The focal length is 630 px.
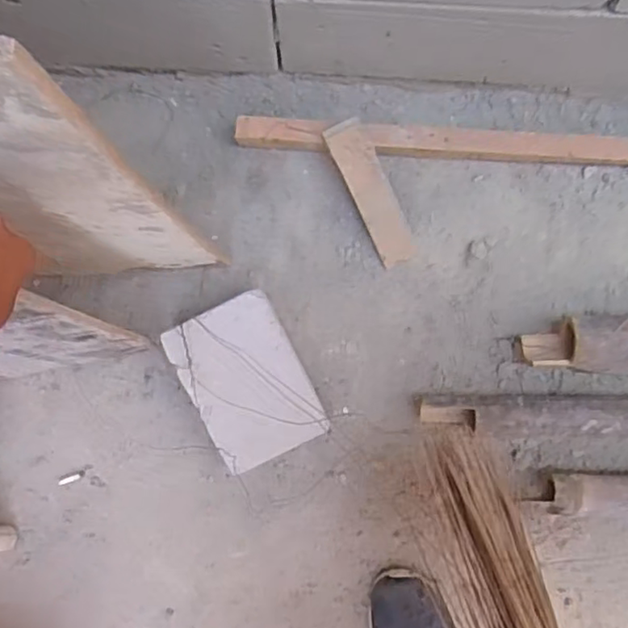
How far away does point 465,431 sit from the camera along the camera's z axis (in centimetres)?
74.0

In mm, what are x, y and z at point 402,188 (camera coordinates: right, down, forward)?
(117, -166, 840)

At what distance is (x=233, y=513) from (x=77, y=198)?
1.623 ft

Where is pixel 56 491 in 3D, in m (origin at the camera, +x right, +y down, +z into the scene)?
(-0.340, 0.235, 0.837)

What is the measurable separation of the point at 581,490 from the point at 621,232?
348 mm

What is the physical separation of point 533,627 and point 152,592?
19.47 inches

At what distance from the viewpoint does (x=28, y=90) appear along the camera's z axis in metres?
0.321

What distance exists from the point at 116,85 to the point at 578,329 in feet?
2.159

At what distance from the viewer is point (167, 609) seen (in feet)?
2.745

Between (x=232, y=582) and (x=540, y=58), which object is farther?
(x=232, y=582)

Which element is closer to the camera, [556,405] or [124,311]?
[556,405]

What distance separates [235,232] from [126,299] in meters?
0.171

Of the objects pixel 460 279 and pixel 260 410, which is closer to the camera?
pixel 260 410

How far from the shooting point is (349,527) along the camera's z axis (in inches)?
33.09

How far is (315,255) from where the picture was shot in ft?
2.758

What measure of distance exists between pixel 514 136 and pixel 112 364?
600 millimetres

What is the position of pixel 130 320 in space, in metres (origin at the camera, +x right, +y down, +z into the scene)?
(-0.247, 0.009, 0.853)

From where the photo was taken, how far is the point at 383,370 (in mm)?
848

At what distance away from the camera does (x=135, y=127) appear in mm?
834

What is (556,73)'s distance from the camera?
0.798 metres

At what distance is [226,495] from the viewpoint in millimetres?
833
